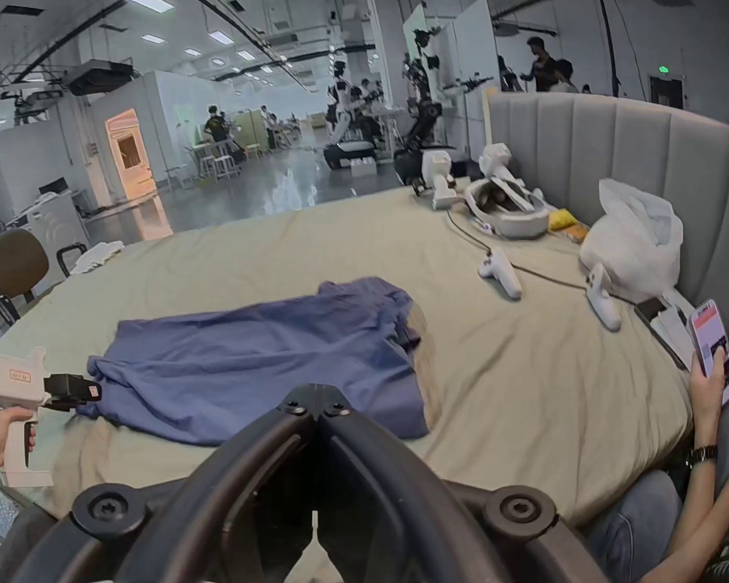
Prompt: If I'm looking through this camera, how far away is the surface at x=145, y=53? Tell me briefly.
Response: Maybe 4.05 meters.

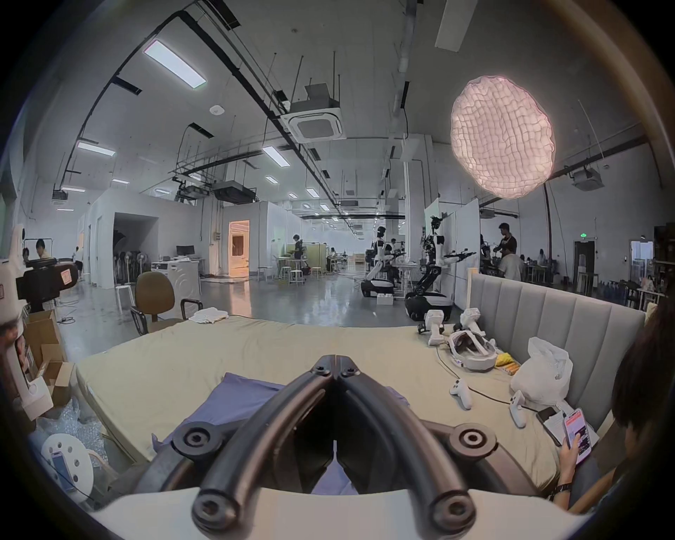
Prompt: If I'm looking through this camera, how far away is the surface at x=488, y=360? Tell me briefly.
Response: Maybe 0.61 meters.

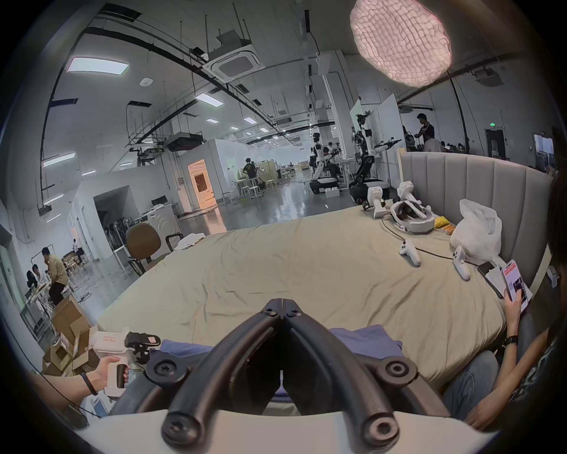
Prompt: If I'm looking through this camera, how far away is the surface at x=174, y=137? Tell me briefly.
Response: Maybe 5.14 meters.

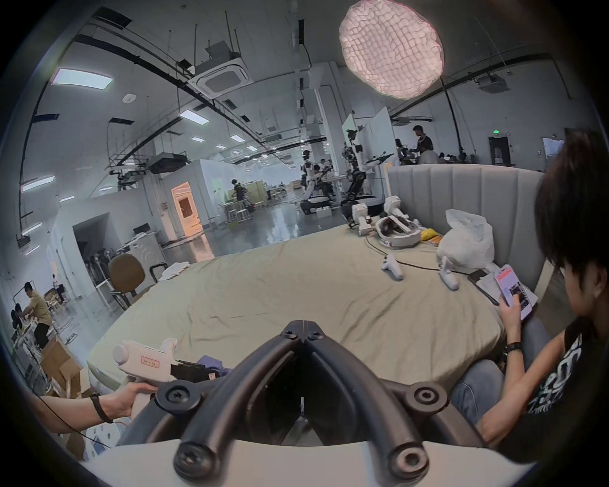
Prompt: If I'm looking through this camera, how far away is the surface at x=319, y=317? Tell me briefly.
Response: Maybe 0.52 meters.

